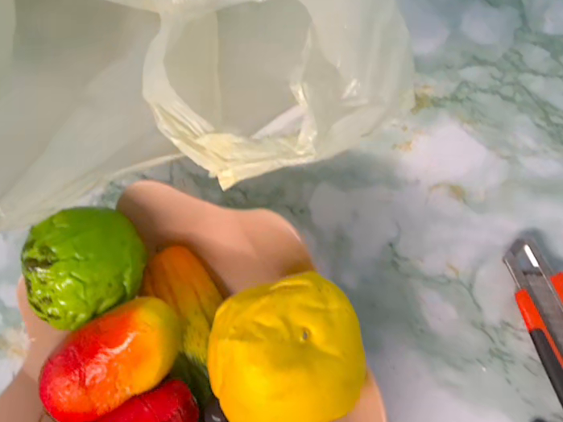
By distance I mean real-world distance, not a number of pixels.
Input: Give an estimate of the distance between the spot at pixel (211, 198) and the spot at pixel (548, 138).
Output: It's about 213 millimetres.
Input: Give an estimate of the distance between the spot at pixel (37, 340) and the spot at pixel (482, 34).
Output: It's about 332 millimetres.
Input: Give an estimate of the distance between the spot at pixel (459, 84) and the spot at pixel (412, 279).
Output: It's about 113 millimetres.
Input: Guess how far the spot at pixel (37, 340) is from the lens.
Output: It's roughly 353 millimetres from the lens.
